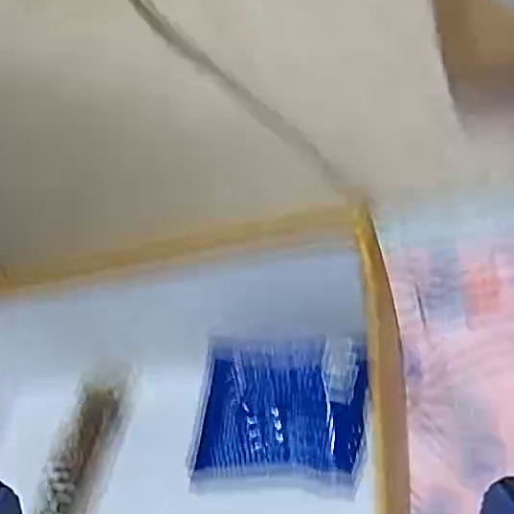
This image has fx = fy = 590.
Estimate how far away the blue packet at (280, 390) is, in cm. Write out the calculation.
Actual size ≈ 8.5 cm
Edge pixels: (277, 474), (283, 342)
Apparent size = sqrt((283 - 277)^2 + (474 - 342)^2) = 132 px
Depth = focal length * actual size / apparent size = 590 * 8.5 / 132 = 38.0 cm
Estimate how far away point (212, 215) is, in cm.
52.8
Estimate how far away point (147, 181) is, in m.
0.51
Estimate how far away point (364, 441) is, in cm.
34.2
